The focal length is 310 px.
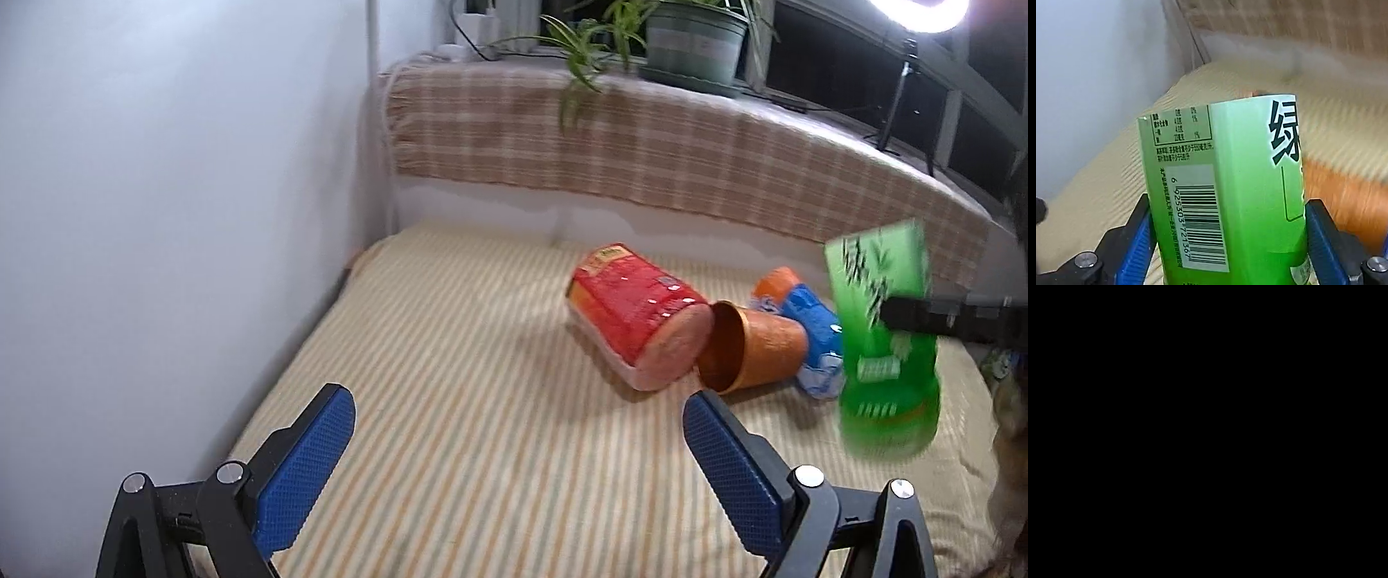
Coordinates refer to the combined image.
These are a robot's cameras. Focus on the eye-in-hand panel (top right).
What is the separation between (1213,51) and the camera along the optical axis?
58.6 centimetres

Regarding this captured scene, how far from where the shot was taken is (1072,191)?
38.2cm

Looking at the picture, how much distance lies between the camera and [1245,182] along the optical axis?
0.085 m

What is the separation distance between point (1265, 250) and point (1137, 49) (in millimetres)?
516

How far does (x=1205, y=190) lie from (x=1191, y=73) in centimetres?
48.0

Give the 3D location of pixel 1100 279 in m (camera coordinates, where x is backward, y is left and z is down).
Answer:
(-0.073, 0.030, 0.037)

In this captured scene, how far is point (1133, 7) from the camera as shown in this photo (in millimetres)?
500

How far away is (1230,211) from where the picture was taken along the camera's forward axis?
0.085m

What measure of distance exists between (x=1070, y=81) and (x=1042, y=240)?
26.6 cm

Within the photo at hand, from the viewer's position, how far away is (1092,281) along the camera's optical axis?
7.1 centimetres

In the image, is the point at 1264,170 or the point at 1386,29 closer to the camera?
the point at 1264,170

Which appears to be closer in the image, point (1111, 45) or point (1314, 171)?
point (1314, 171)

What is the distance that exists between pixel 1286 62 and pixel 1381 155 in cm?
23.4

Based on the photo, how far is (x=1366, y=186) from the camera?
194mm

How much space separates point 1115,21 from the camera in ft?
1.606

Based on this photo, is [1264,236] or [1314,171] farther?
[1314,171]

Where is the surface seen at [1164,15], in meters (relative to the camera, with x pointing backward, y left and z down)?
(-0.546, 0.092, -0.237)
